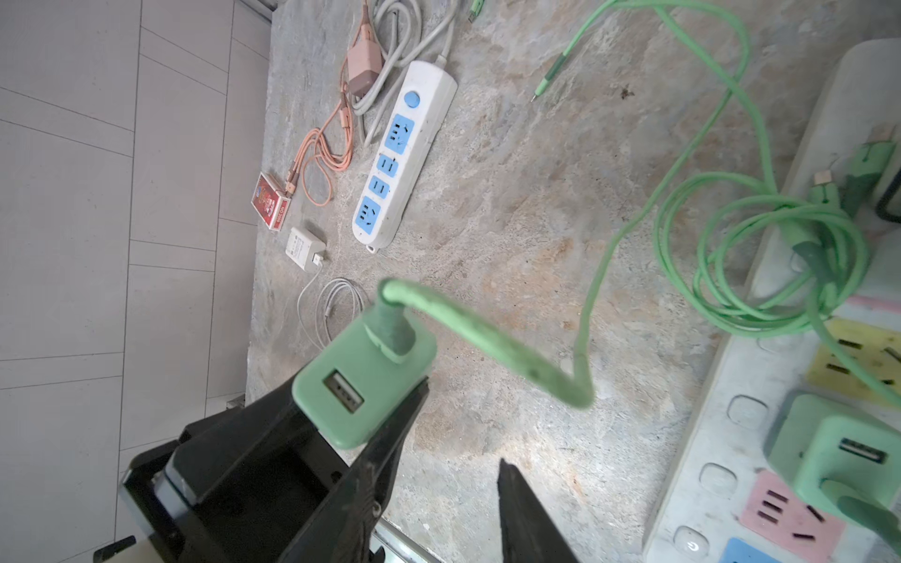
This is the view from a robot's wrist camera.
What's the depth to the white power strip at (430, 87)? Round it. Its depth is about 33 cm.
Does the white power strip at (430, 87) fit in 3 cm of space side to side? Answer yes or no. No.
